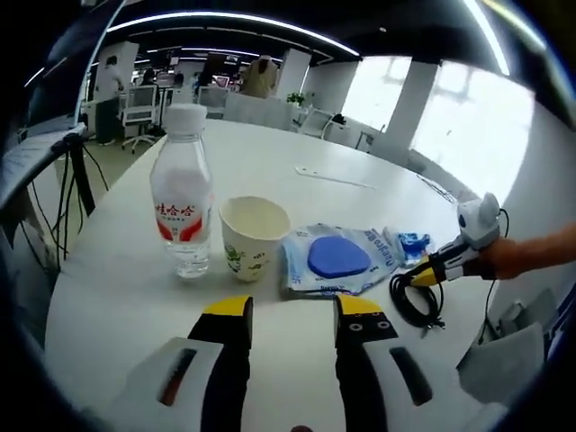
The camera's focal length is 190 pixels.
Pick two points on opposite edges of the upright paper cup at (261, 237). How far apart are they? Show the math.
True span: about 6.3 cm
Edge pixels: (224, 242), (285, 234)
Span in pixels = sqrt((285 - 224)^2 + (242 - 234)^2) = 62 px
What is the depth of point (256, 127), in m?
0.926
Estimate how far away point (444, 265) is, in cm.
23.1
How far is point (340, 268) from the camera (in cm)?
25.9
